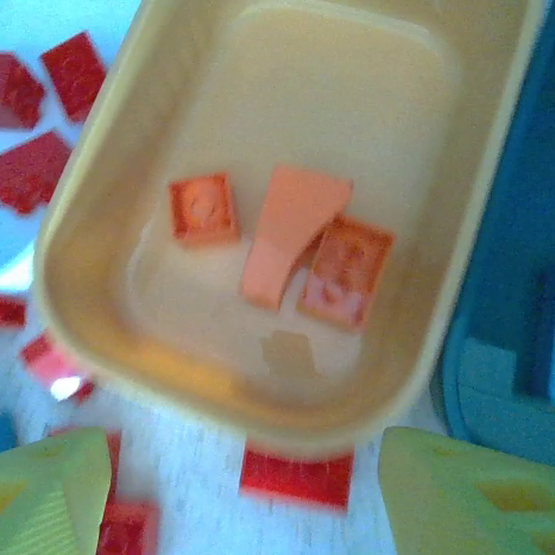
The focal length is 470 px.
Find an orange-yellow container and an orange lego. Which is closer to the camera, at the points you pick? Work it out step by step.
Orange-yellow container: at (380, 88), depth ≈ 25.6 cm
Orange lego: at (354, 250), depth ≈ 21.9 cm
Depths: 21.9 < 25.6
Closer to the camera: orange lego
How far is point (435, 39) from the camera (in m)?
0.253
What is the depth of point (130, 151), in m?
0.228
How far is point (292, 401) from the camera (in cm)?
23.0
